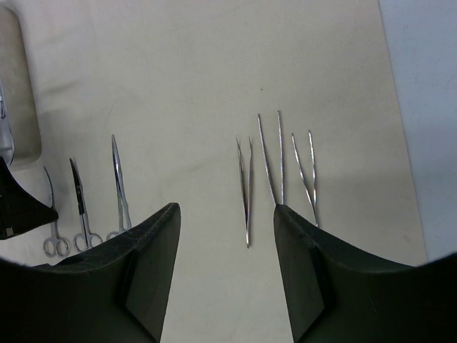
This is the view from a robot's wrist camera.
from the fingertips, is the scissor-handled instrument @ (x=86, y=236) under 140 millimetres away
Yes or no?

No

